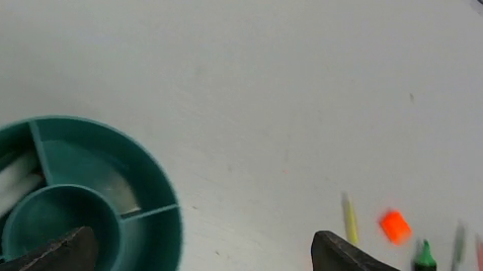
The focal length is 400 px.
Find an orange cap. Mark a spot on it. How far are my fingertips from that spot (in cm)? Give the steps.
Where the fingertips would meet: at (201, 238), depth ~ 14.9 cm
Orange cap: at (398, 231), depth ~ 44.5 cm
Ahead = object depth - fingertip depth = 44.5 - 14.9 = 29.6 cm
Right of the fingertips ~ 21.0 cm
Down from the fingertips ~ 2.5 cm
Distance = sqrt(ahead**2 + right**2 + down**2) = sqrt(29.6**2 + 21.0**2 + 2.5**2) = 36.4 cm
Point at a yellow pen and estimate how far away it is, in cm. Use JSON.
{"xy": [348, 210], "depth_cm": 43.4}
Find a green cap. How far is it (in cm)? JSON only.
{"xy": [424, 260], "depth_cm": 46.0}
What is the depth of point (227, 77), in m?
0.39
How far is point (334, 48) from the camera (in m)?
0.44
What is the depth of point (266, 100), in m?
0.40
